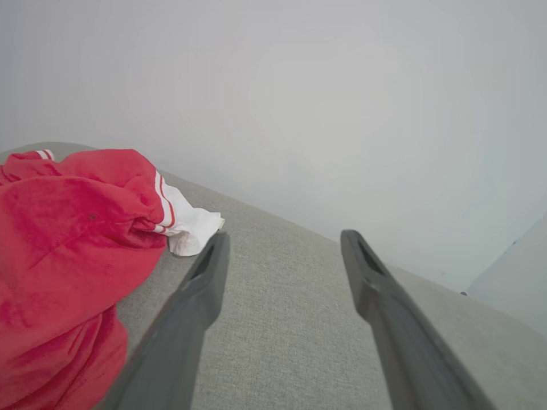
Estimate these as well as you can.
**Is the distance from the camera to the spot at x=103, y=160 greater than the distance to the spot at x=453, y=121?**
No

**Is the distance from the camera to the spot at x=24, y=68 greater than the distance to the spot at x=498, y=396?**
Yes

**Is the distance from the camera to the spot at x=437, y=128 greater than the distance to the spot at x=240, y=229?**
Yes

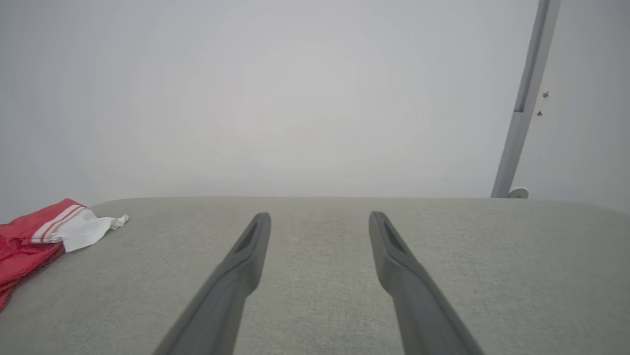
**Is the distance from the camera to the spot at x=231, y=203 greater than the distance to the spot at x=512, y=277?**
Yes

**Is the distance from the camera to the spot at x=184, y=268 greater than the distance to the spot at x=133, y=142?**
No

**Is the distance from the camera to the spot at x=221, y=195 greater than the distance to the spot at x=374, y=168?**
Yes

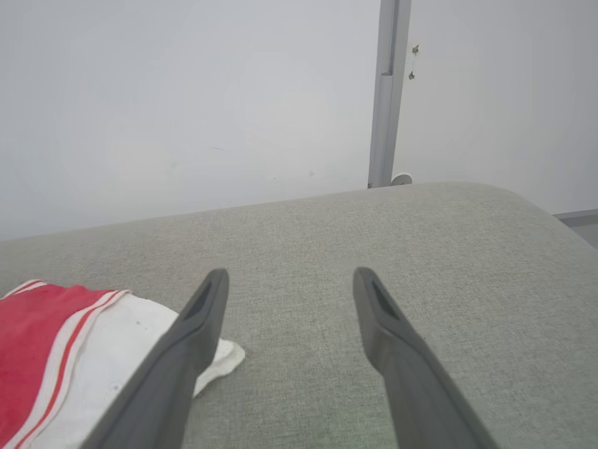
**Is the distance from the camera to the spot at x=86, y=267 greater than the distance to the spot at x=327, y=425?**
Yes

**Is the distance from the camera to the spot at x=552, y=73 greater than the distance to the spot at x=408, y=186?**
Yes

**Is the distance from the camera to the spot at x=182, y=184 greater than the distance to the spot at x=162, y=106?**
Yes

